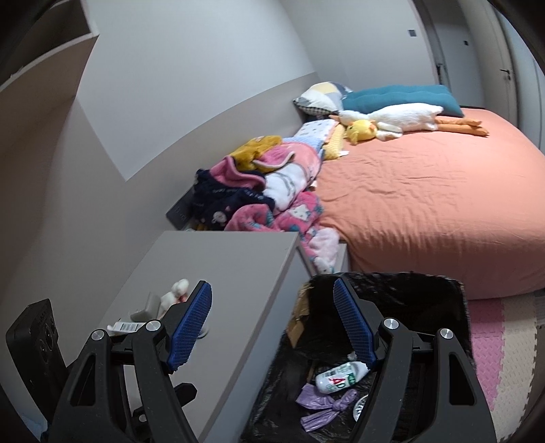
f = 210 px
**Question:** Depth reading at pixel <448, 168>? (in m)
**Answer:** 0.687 m

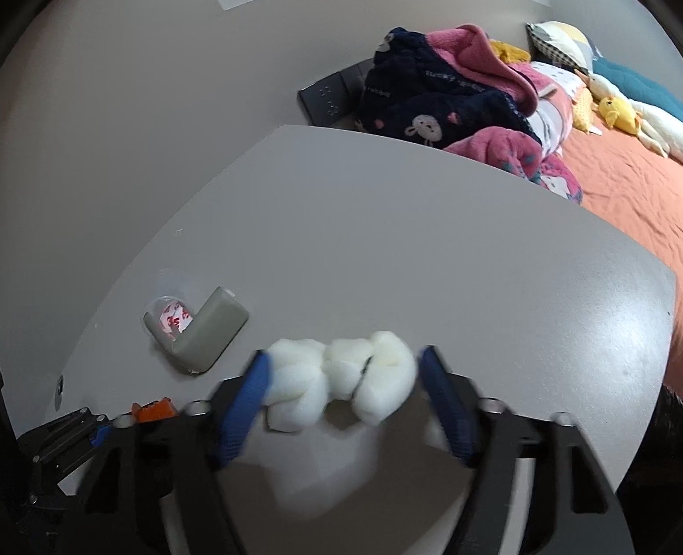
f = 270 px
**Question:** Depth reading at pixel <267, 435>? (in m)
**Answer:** 0.123 m

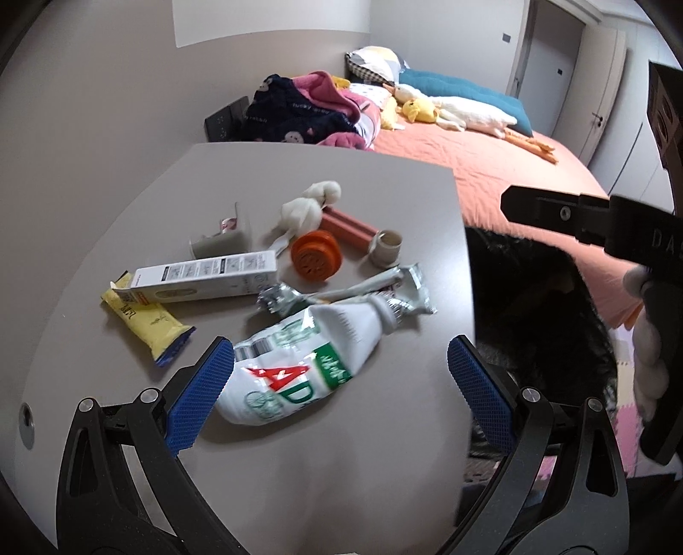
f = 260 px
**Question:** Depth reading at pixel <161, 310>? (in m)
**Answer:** 0.194 m

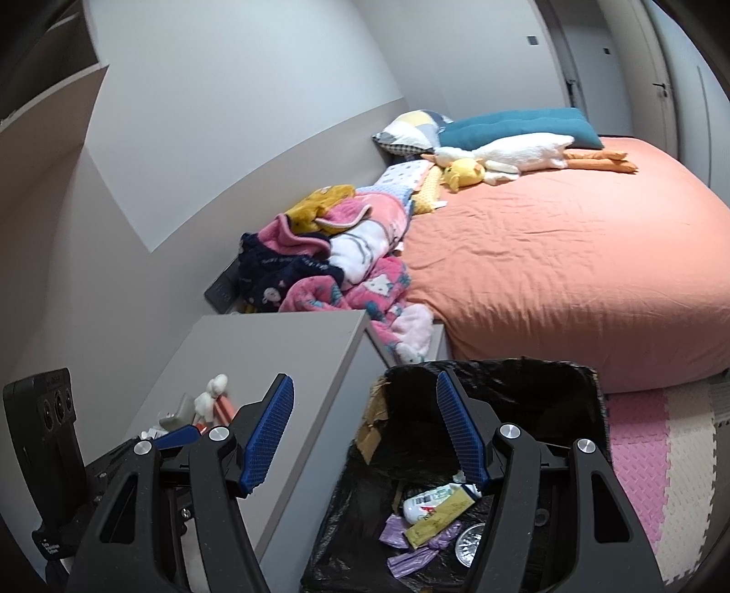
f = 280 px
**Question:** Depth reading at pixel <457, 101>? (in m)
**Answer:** 1.947 m

